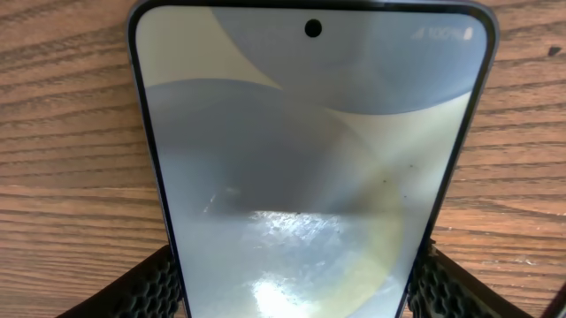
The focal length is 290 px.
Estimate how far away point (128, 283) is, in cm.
6.7
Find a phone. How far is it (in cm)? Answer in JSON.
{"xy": [309, 96], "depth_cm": 6.2}
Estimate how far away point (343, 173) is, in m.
0.07
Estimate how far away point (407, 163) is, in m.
0.07
